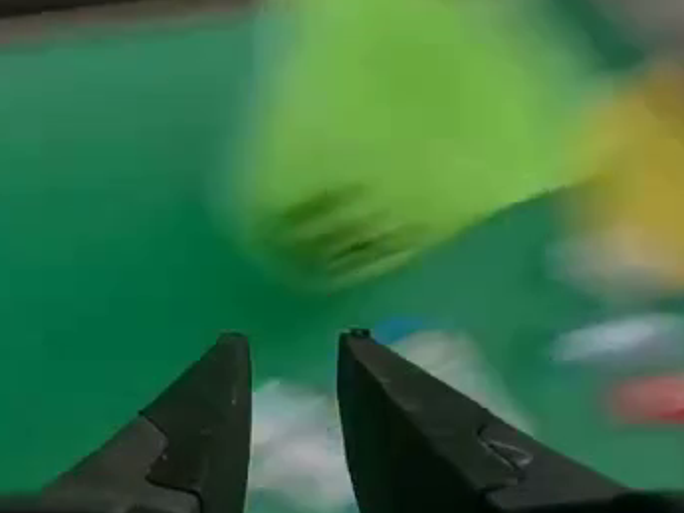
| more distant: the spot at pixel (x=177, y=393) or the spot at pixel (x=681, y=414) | the spot at pixel (x=681, y=414) |
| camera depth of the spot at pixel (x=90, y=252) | 0.273m |
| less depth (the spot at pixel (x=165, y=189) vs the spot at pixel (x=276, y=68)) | the spot at pixel (x=165, y=189) |
